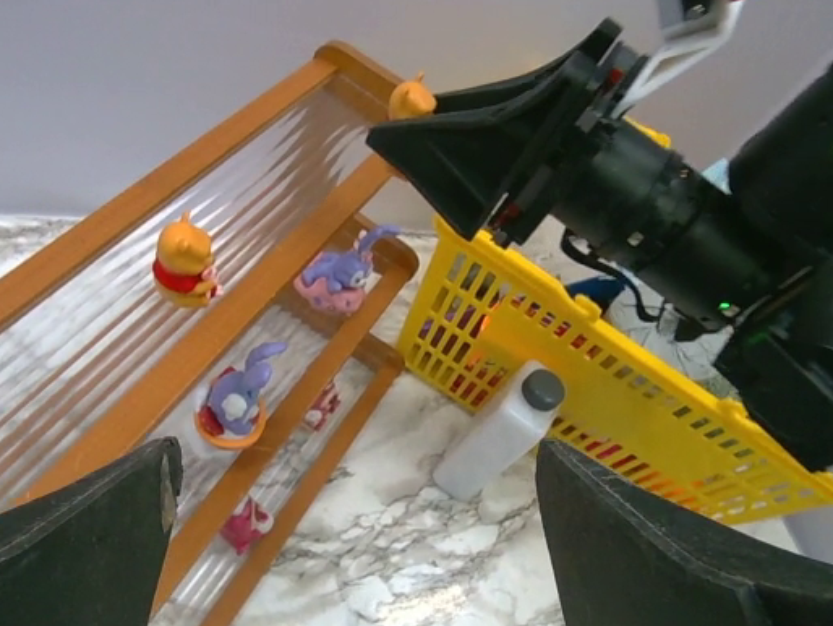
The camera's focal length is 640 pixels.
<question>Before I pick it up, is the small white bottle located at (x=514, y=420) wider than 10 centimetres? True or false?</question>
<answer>False</answer>
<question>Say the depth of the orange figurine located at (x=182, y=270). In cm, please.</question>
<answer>Approximately 31.0 centimetres</answer>
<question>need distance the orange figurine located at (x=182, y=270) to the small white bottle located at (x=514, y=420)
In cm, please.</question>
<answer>Approximately 32.2 centimetres</answer>
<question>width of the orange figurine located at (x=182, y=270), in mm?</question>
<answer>Approximately 31 millimetres</answer>
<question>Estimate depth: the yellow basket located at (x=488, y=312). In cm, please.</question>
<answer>Approximately 58.3 centimetres</answer>
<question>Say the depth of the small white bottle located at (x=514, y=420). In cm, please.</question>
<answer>Approximately 53.7 centimetres</answer>
